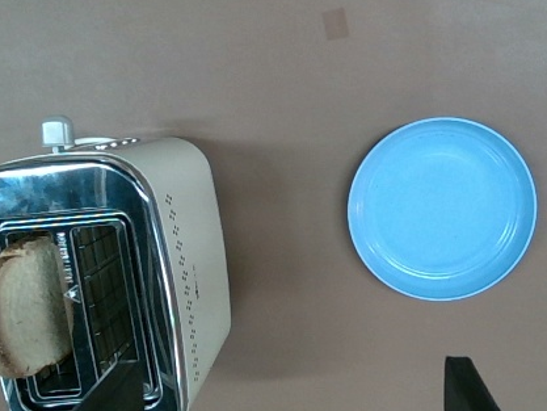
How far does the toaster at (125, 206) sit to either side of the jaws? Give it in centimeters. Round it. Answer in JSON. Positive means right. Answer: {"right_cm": -14}
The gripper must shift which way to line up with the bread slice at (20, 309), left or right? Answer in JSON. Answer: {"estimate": "left"}
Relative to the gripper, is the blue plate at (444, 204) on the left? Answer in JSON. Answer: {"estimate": false}
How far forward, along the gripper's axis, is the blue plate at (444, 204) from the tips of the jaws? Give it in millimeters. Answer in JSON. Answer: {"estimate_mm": 387}
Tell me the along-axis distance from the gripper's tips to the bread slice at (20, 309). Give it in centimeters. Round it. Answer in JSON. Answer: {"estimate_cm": 20}
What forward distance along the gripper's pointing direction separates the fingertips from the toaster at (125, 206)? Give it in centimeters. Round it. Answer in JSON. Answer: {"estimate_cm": 22}
